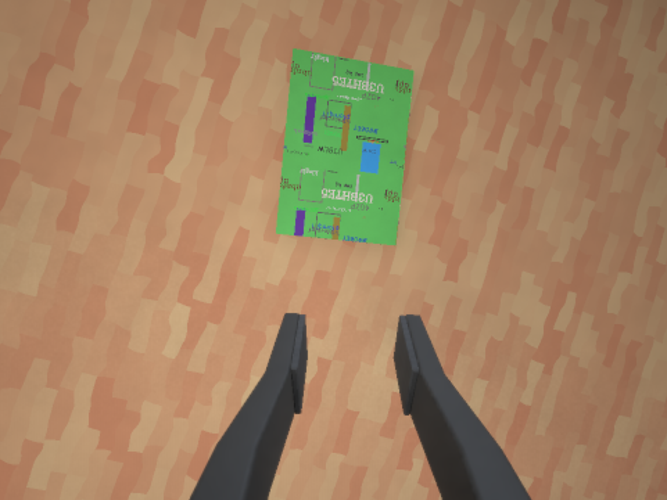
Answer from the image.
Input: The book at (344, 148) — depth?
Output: About 349 millimeters from the camera.
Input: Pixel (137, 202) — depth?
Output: About 339 millimeters from the camera.
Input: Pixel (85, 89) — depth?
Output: About 329 millimeters from the camera.
